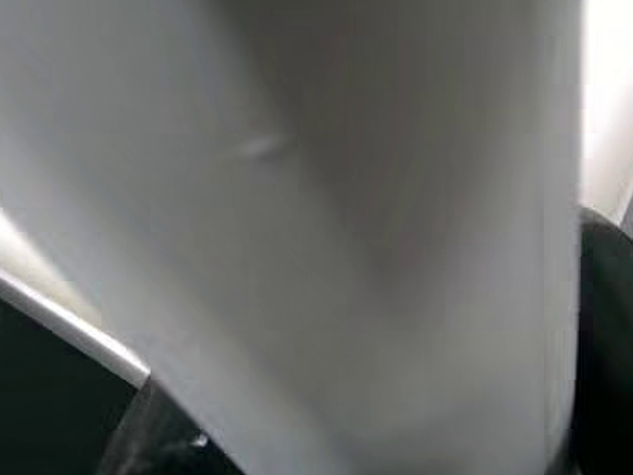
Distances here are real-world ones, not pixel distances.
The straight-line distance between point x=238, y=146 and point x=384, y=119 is 1.2 cm.
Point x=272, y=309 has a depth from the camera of 6.2 cm.
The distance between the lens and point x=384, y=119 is 5.1 cm.
